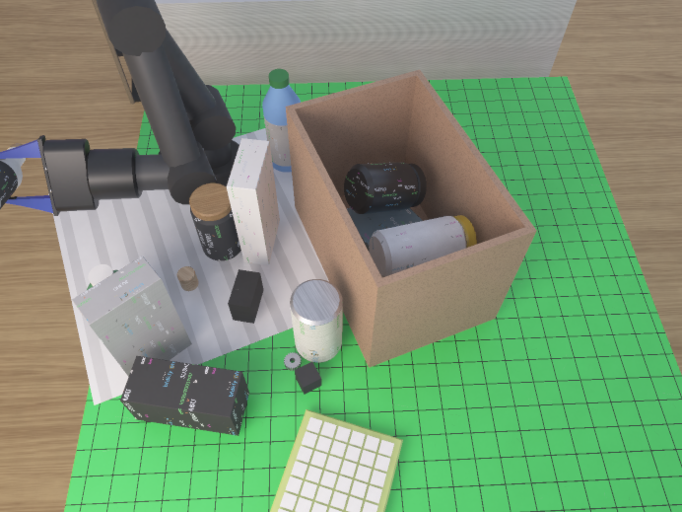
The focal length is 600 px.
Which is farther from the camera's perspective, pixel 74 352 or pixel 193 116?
pixel 74 352

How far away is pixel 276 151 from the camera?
3.222ft

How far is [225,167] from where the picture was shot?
3.217 feet

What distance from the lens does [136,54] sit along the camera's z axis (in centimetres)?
74.6

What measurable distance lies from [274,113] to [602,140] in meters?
1.76

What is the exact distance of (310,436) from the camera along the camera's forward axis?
76.2 centimetres

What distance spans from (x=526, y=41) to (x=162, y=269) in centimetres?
84.2

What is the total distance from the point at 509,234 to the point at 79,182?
597 mm

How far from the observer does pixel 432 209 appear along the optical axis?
938 mm

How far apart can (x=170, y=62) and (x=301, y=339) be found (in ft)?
1.33

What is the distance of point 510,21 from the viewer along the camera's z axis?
1.16 meters

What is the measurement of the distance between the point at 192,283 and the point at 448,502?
1.501 ft

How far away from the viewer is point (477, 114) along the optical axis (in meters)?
1.10

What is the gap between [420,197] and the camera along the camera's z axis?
843mm

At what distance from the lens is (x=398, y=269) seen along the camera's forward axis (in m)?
0.76

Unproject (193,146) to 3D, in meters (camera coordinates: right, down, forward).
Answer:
(-0.211, -0.157, 0.855)

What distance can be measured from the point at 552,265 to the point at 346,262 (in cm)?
36.1

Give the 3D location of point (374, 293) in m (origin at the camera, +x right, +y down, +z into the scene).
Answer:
(0.037, 0.042, 0.669)

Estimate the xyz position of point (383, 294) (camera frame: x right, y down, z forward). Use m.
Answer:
(0.048, 0.042, 0.664)
